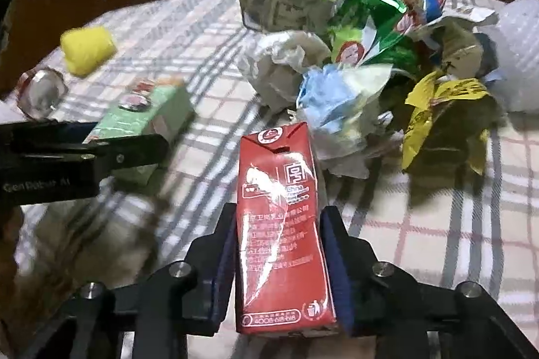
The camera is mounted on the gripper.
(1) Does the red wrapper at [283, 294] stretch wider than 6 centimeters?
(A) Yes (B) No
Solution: B
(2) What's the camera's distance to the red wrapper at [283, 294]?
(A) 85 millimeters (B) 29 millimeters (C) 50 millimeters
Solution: A
